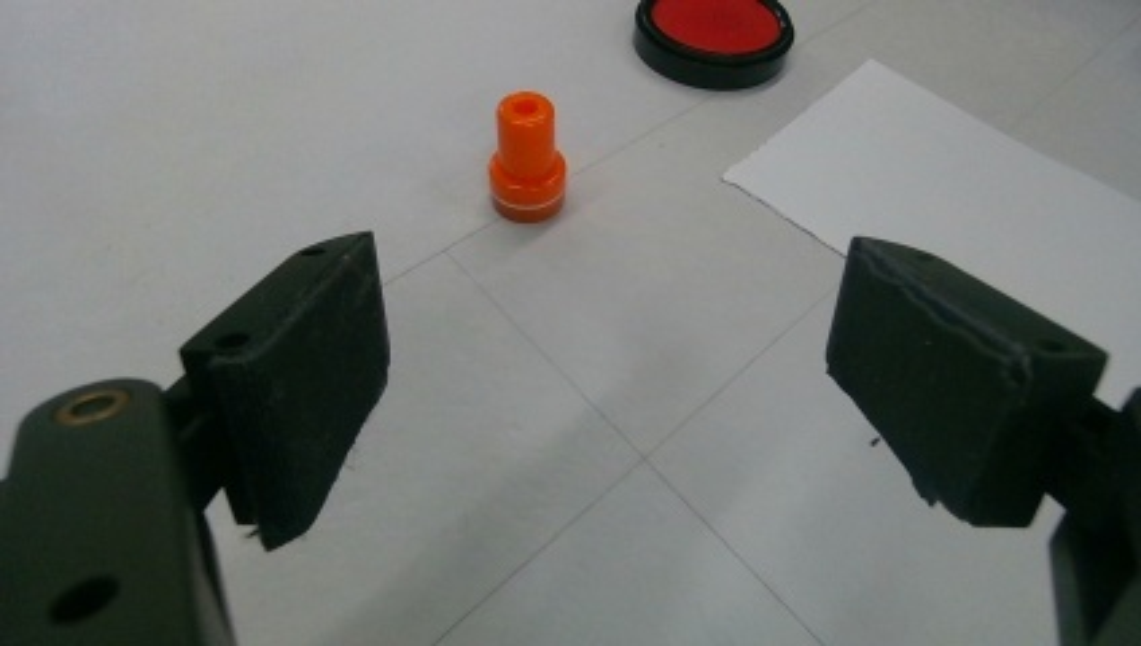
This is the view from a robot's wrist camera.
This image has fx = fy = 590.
[request] In the real world, how wide is the orange knob? No need to be exact.
[reply] 22 millimeters
[request] Depth of the orange knob from the viewer? No need to be exact.
[reply] 184 millimeters
[request] The orange knob: how long? No need to be exact.
[reply] 40 millimeters
[request] Tell me the distance between the orange knob at (528, 165) and the red disc at (746, 30). No need to be exact.
[reply] 132 millimeters
